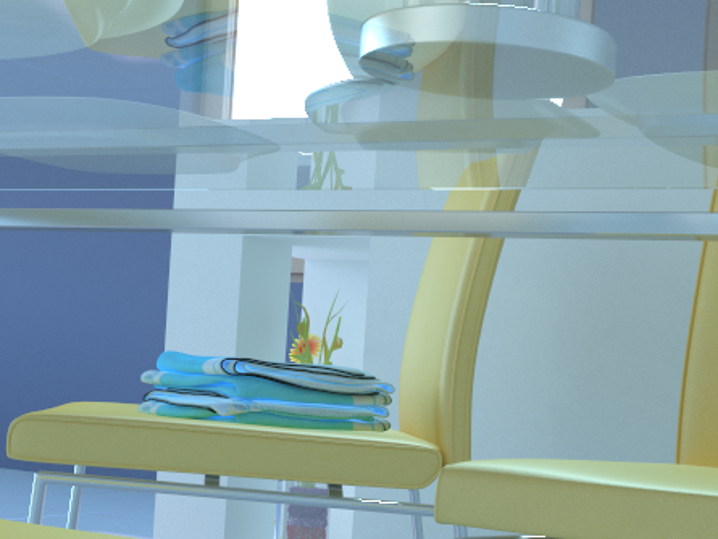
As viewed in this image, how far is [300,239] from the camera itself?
2.10 meters

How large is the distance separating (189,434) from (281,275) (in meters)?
0.91

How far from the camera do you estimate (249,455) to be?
1290 millimetres

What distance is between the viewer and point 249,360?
1.36 metres

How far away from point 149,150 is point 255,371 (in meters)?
0.39

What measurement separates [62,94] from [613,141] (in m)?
0.31

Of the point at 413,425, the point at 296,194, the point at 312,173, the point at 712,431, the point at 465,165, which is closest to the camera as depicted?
the point at 465,165

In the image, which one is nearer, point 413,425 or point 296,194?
point 413,425

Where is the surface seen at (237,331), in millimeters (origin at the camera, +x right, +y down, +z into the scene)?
(-174, 91, 2095)

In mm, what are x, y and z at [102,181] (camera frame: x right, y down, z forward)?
(-211, -71, 1216)

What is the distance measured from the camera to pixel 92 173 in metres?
1.17

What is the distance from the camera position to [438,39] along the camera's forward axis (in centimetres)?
62

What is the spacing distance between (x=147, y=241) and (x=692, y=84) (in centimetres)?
446

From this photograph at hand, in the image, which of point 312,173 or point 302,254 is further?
point 302,254

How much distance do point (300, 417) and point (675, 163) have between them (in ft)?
1.94

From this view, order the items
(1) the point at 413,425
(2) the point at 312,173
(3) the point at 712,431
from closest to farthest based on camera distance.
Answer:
(2) the point at 312,173, (3) the point at 712,431, (1) the point at 413,425

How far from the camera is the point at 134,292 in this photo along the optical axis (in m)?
5.05

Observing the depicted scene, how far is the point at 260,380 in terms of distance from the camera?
53.8 inches

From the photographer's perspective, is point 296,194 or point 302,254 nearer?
point 296,194

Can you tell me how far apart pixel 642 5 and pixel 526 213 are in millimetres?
458

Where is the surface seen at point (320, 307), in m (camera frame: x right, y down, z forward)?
(-0.06, 0.07, 2.45)

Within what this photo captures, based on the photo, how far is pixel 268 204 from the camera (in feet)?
6.83

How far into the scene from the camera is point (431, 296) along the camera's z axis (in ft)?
5.23
